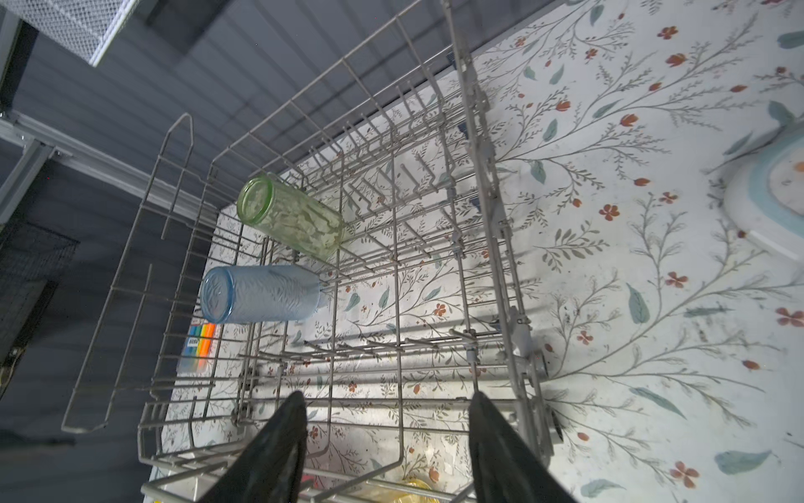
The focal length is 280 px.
**Question:** Is the green tumbler @ 274,208 closer to the right or left edge of the photo?
1. right
2. left
**Answer:** 2

**Question:** Viewing this photo on a small screen that starts at the top and scrolls down, which of the blue tumbler @ 247,294 or the green tumbler @ 274,208 comes into view first?
1. the green tumbler
2. the blue tumbler
**Answer:** 1

**Question:** A graduated filter darkens the photo progressively toward its bottom edge. Which of the blue tumbler @ 247,294 or the green tumbler @ 274,208 gets darkened more?
1. the blue tumbler
2. the green tumbler
**Answer:** 1

